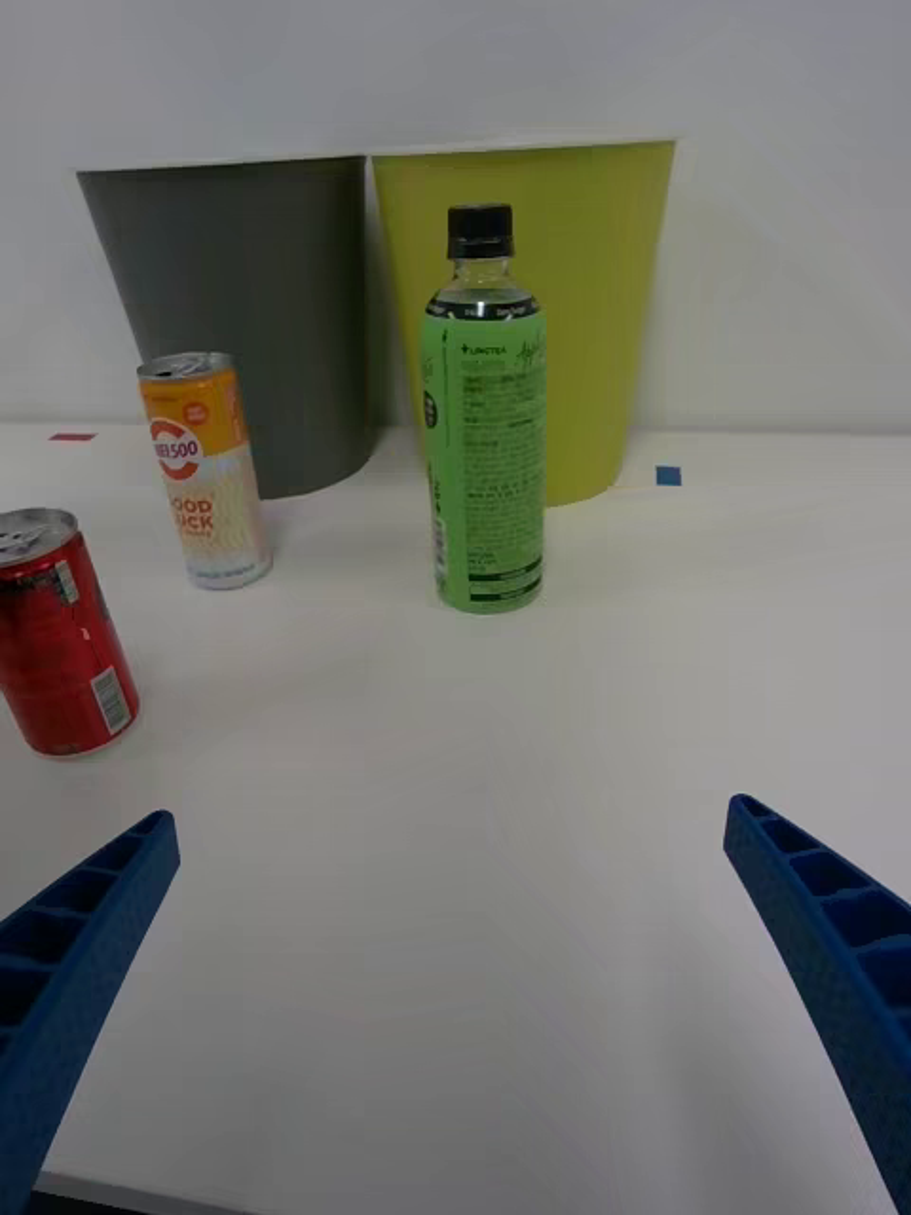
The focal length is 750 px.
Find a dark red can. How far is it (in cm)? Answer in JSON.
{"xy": [61, 633], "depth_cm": 31.0}
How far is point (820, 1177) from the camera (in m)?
0.195
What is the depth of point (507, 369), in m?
0.354
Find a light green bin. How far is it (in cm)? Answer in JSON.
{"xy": [570, 302], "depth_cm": 45.9}
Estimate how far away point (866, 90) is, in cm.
52.1
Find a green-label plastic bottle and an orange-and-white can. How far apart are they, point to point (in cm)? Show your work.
Green-label plastic bottle: pixel (484, 439), depth ~ 37.0 cm
Orange-and-white can: pixel (204, 471), depth ~ 42.2 cm
Gap in the image plane ~ 15.7 cm
Depth gap = 42.2 - 37.0 = 5.2 cm
Total distance = sqrt(gap in the image plane**2 + depth gap**2) = sqrt(15.7**2 + 5.2**2) = 16.5 cm
